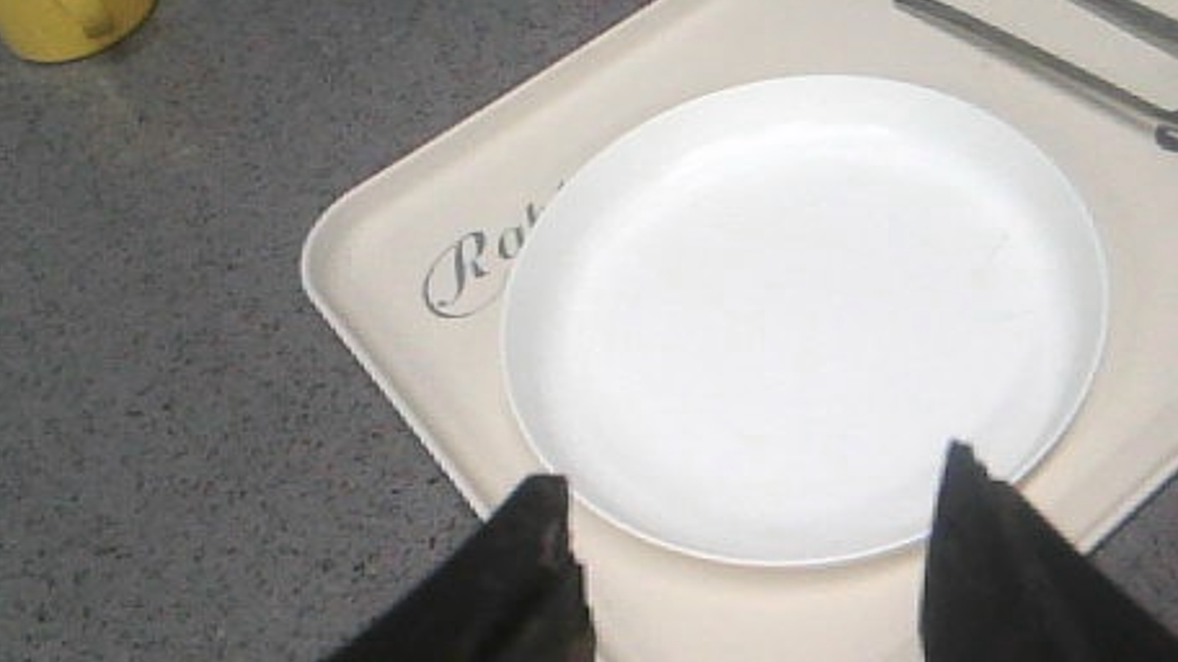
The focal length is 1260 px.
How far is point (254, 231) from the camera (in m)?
0.461
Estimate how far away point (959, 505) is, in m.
0.118
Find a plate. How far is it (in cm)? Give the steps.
Location: (812, 280)
Edges: (505, 320), (1104, 320)
Span in the image = 1104 - 505 = 599 px
True span ≈ 18.2 cm
Distance = focal length * true span / span in the image = 1260 * 18.2 / 599 = 38.3 cm
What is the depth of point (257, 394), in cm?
41.4
